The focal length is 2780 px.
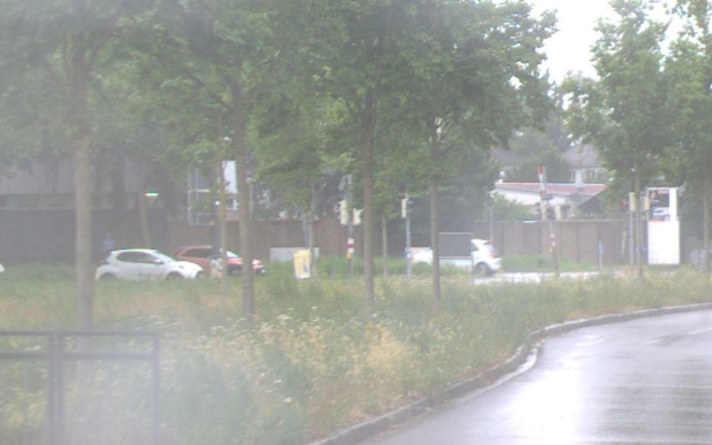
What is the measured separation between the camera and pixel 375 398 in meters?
22.1

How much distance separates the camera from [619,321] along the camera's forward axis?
159 ft

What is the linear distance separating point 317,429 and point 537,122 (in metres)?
16.8

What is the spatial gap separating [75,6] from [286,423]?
12.0 feet

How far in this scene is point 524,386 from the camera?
91.2ft

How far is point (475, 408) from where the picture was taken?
2476cm

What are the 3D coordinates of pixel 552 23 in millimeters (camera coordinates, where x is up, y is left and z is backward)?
(2835, -2826, -40004)

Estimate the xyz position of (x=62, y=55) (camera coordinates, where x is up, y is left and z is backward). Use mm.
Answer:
(1209, 2145, -20460)

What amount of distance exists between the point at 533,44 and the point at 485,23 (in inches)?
283

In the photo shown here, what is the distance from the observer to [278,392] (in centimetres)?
1929

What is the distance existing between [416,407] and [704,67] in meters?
37.4

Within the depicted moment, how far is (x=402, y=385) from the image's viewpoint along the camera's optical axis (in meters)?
22.9

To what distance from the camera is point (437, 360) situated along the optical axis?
80.1 ft

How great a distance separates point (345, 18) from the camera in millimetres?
27256

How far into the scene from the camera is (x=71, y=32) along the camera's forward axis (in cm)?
1981

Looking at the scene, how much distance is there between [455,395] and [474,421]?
6.70 ft

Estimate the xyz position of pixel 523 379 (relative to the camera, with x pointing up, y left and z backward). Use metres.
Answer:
(-1.67, -1.79, -29.74)

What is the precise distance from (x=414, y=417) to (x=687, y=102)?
3826cm
